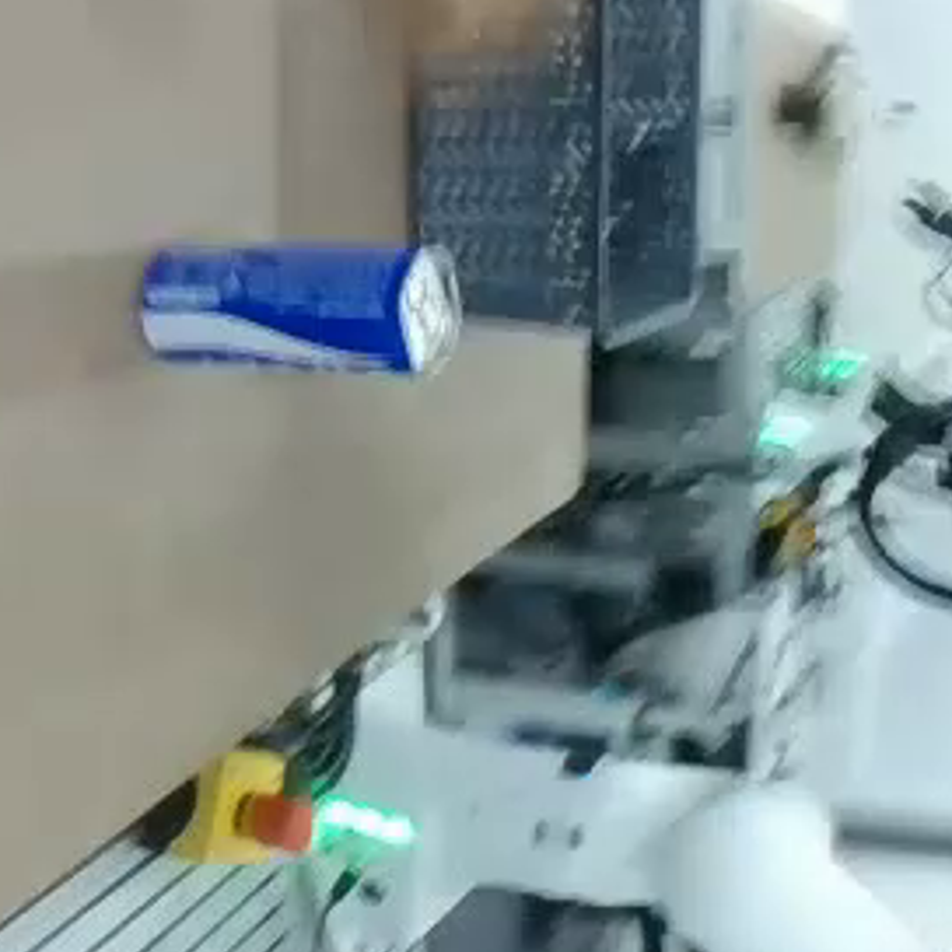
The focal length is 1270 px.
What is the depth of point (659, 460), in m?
2.546
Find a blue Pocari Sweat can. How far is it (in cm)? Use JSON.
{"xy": [250, 306], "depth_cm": 49.6}
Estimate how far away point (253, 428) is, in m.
0.619
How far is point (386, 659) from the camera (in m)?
1.043
